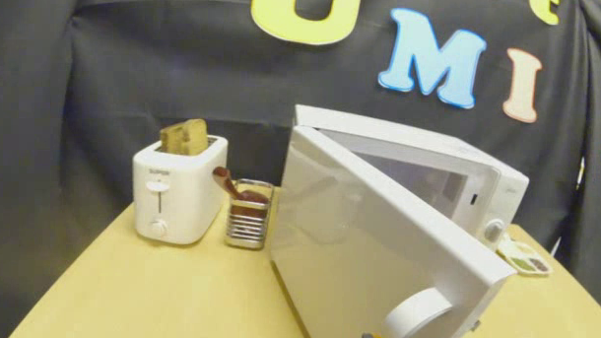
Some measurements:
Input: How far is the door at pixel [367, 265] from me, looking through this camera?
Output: 25.8cm
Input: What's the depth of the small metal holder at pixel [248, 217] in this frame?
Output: 54.8cm
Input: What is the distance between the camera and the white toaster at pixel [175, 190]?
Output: 48.8cm
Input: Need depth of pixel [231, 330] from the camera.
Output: 35.3cm
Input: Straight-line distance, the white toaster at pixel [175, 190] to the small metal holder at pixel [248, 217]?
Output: 14.1cm
